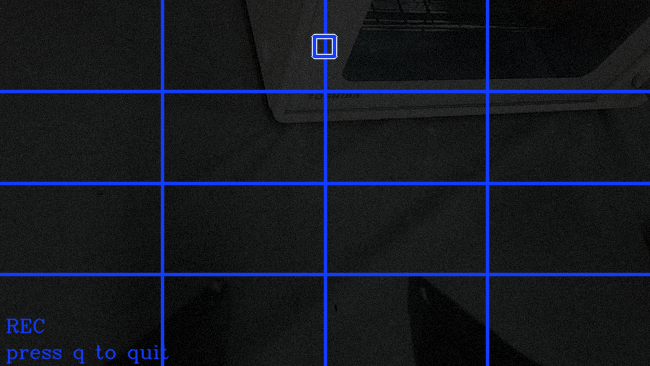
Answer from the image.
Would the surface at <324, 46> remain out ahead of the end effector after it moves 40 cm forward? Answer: No
